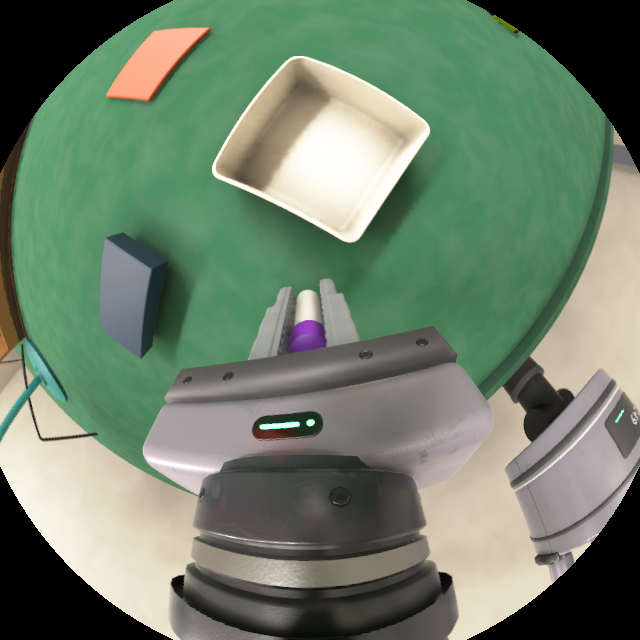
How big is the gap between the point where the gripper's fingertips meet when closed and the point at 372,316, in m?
0.082

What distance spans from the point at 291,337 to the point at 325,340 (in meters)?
0.021

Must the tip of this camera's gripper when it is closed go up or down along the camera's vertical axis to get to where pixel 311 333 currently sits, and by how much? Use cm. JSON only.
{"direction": "down", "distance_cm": 2.9}

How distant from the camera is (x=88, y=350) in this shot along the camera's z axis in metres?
0.244

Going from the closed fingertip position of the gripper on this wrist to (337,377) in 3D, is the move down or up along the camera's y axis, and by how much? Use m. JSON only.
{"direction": "down", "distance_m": 0.039}

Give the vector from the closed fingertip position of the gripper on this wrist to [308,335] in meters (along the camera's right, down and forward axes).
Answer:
(0.004, 0.030, -0.067)

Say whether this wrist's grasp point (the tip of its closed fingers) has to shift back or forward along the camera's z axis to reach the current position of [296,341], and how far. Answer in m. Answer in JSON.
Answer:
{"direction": "back", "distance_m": 0.067}

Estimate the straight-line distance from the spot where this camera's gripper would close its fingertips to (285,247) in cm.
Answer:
5.1

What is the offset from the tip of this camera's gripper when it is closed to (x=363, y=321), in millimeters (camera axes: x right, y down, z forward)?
(58, 23, 46)

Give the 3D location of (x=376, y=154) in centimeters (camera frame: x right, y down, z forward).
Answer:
(5.0, -14.7, 14.4)

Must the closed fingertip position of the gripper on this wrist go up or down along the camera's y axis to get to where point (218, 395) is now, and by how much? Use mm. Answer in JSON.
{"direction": "down", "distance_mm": 47}

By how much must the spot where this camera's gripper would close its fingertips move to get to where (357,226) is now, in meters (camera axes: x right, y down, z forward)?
(0.039, -0.050, -0.035)

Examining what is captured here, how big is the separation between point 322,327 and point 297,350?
22 millimetres

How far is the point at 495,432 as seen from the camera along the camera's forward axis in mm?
918

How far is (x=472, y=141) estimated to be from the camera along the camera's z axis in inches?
4.97

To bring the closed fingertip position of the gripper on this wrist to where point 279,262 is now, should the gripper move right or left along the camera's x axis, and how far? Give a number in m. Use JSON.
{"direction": "left", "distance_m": 0.029}

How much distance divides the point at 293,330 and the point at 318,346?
2.0 centimetres

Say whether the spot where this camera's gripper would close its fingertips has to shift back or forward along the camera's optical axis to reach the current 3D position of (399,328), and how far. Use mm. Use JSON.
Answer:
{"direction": "forward", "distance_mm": 52}

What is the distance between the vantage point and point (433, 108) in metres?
0.113

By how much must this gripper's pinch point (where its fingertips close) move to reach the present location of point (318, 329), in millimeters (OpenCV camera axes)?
(9, 27, -61)
